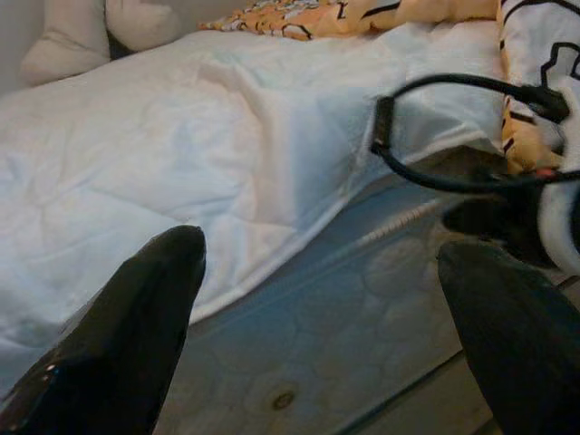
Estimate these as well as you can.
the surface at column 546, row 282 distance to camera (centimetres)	7
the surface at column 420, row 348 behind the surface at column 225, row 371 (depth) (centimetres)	11
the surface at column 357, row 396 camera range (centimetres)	38
